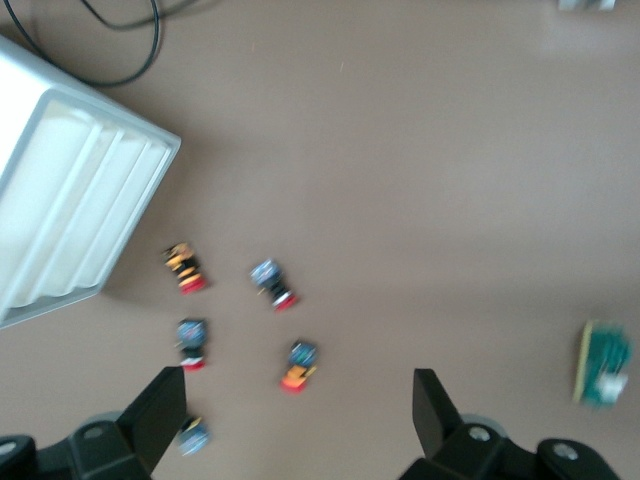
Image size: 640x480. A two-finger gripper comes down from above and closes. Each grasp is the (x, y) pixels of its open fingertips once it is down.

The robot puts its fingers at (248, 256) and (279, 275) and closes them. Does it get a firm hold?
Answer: No

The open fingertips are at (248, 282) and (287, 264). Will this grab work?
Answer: Yes

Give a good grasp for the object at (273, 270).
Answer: [[261, 293], [288, 276]]

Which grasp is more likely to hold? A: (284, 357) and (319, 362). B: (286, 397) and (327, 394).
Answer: A

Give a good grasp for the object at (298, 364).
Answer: [[284, 360], [318, 369]]

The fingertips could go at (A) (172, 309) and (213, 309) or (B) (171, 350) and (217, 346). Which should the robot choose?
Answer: B

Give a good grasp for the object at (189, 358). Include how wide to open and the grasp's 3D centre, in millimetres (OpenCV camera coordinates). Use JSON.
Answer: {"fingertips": [[178, 342], [211, 342]], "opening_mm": 54, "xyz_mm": [-208, 160, 627]}

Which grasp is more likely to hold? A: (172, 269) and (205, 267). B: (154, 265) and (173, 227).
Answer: A

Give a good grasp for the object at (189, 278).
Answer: [[169, 244], [199, 292]]

